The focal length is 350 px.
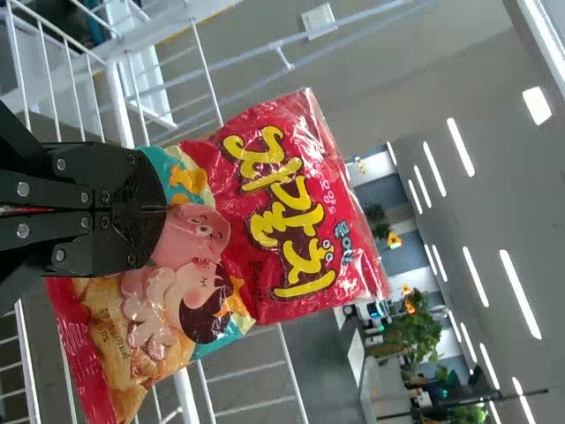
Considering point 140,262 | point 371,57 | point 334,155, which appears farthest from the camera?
point 371,57

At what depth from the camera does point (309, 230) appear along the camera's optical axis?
22.4cm

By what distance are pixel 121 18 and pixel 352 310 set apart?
241.01 inches

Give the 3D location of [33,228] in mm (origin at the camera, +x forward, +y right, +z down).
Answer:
(117, -84, 7)

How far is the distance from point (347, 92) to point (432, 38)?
35.0 centimetres

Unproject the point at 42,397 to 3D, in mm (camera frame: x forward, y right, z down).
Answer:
(349, -243, 192)

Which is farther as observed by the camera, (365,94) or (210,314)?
(365,94)

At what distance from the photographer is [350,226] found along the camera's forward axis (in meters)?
0.236

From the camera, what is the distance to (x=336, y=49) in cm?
135.0

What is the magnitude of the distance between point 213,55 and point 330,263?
4.926 feet

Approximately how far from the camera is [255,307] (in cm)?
22.5

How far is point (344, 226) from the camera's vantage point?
9.22 inches

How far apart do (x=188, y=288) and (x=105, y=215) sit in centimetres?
7.0

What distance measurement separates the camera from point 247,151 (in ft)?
0.738

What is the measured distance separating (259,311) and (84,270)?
0.115 metres

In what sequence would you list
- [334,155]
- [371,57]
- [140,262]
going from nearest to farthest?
[140,262] → [334,155] → [371,57]

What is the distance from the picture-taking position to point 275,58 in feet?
4.684

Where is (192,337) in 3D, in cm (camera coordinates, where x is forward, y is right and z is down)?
(20.0, -5.2, 7.5)

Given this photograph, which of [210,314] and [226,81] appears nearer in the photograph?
[210,314]

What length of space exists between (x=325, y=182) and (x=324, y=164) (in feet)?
0.043

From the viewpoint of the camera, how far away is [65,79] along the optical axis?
361mm

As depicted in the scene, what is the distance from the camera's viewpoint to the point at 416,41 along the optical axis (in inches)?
49.71
